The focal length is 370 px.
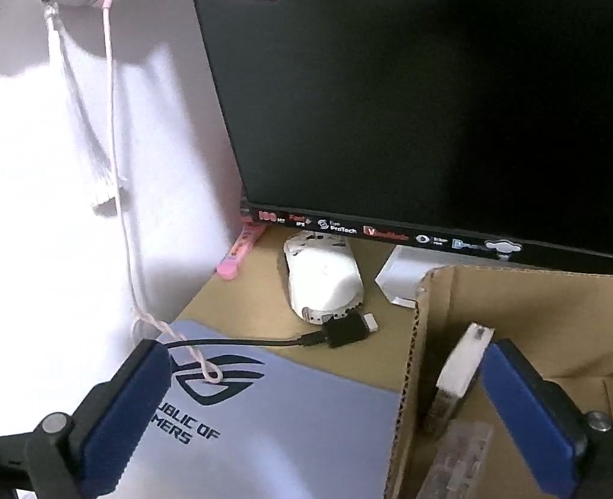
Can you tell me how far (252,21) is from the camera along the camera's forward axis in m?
0.166

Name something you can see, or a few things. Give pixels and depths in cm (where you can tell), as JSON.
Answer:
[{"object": "white mouse", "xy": [320, 280], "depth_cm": 30.0}, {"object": "clear case", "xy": [446, 484]}, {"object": "dark monitor", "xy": [482, 52], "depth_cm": 13.3}]

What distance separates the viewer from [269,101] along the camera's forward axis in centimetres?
19.8

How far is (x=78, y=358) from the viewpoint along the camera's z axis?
0.874 ft

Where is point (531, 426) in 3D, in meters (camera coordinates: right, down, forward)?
(0.052, 0.042, 0.069)

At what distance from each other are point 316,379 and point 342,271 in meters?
0.093

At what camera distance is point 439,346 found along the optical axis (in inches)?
8.45

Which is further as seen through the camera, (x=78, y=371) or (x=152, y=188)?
(x=152, y=188)

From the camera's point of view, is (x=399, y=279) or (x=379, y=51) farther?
(x=399, y=279)

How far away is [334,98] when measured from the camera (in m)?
0.181

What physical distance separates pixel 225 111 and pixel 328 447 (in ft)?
0.722

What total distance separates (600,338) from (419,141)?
0.550 feet

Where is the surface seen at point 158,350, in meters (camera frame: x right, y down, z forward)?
(-0.043, 0.029, 0.099)

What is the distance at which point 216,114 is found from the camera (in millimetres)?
376

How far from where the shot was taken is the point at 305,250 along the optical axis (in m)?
0.321

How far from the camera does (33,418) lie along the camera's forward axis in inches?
8.80

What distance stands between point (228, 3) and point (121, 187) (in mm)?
190

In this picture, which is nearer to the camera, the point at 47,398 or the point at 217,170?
the point at 47,398
